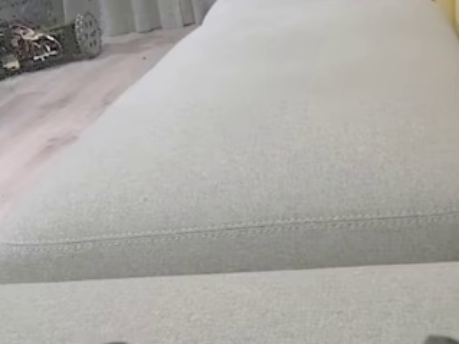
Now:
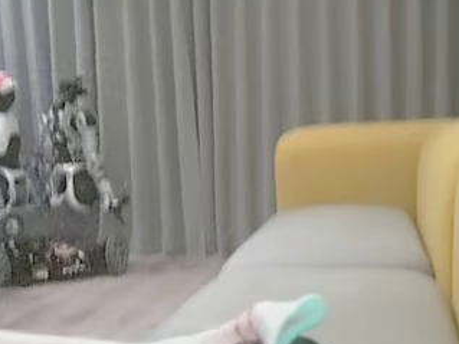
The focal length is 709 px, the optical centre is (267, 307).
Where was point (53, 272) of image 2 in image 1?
[25, 61]
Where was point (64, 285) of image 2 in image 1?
[38, 74]
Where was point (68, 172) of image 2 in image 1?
out of view
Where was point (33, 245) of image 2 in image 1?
out of view
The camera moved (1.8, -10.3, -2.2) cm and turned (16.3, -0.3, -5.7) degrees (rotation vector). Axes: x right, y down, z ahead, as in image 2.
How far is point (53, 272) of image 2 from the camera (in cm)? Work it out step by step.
In image 1: (25, 61)
Lens distortion: small
Without the rotation = (25, 61) rotated by (-16.3, 0.3, 5.7) degrees = (57, 251)
Shift in y = 251 - 272 = -21 px
Pixels from centre = 251 - 307 = -56 px
Depth = (focal length * move down - pixels from centre * move ahead) / shift = (709 * (-10.3) - (-56) * (-2.2)) / (-21) = (-7302.7 - 123.2) / (-21) = -7425.9 / (-21) = 353.6 cm
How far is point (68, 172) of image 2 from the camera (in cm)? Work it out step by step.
In image 1: out of view, so can't triangulate
Depth by eye ≈ 357.2 cm
